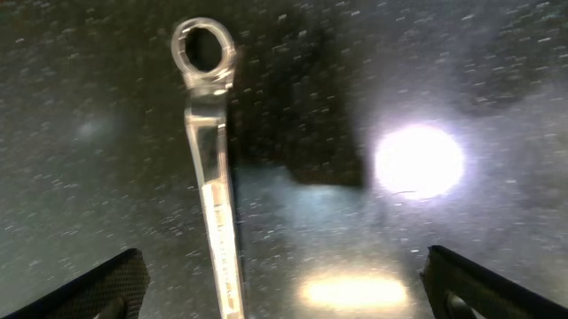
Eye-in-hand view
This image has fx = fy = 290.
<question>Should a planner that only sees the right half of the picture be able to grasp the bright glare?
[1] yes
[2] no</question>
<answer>[1]</answer>
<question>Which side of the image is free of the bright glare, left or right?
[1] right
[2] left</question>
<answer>[2]</answer>
